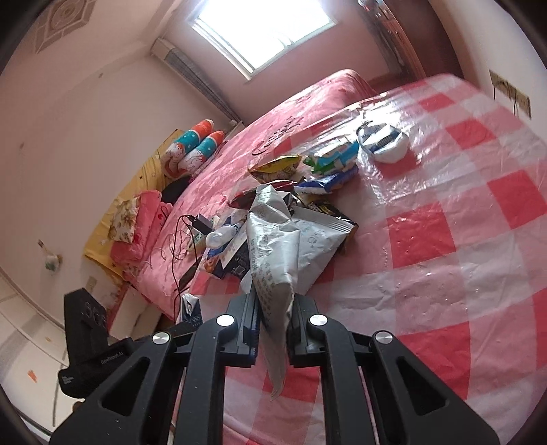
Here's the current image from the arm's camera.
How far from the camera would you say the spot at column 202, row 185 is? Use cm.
About 144.7 cm from the camera.

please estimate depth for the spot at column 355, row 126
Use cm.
That's 34.2 cm.

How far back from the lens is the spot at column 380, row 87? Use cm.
The spot at column 380, row 87 sits about 170.3 cm away.

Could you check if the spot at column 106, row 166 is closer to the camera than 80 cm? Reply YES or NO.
NO

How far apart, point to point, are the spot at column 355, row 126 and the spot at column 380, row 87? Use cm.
Somewhere around 213.6 cm.

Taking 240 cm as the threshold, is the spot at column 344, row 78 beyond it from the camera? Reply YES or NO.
NO

